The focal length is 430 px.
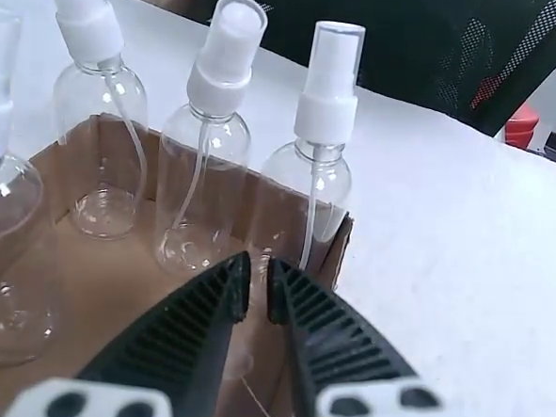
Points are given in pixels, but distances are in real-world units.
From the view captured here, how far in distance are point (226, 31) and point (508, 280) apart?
255 mm

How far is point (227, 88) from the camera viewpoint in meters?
0.160

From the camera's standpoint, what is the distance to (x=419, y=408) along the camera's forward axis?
0.074 m

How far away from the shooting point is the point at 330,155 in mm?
175

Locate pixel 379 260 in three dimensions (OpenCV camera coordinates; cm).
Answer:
(6.6, 3.4, 28.3)

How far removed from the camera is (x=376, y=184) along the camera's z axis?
1.107ft

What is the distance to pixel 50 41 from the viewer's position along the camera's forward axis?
377 millimetres

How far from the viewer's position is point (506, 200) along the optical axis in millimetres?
360

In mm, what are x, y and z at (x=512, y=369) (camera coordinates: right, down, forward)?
(133, 91, 248)

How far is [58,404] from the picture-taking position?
2.76 inches

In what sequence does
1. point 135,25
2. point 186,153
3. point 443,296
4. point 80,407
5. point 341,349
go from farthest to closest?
point 135,25 > point 443,296 > point 186,153 > point 341,349 > point 80,407

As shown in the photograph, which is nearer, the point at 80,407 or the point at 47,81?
the point at 80,407

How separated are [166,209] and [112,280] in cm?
5.1

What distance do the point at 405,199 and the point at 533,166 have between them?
16.1 centimetres

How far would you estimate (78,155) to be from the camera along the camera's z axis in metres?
0.214

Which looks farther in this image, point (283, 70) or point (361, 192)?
point (283, 70)

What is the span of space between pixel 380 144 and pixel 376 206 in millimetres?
81

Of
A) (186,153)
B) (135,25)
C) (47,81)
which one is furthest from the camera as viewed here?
(135,25)

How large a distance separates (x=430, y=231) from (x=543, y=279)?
8.2cm

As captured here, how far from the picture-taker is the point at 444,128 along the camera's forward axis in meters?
0.417

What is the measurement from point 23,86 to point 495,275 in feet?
1.229

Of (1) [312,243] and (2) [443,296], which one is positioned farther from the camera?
(2) [443,296]

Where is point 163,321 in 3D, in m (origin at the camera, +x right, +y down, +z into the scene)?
(-0.026, 0.026, 0.097)
